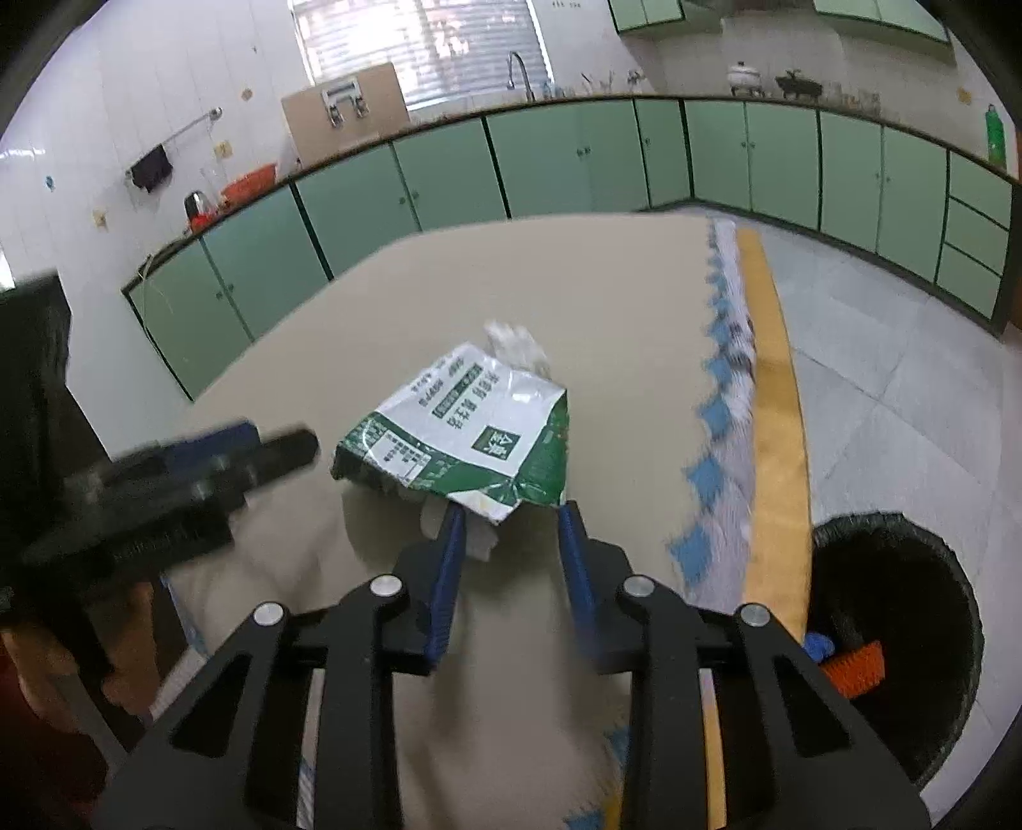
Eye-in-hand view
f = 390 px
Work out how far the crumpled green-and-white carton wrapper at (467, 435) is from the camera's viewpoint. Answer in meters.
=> 0.141
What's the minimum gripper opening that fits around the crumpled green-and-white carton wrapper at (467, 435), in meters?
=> 0.071
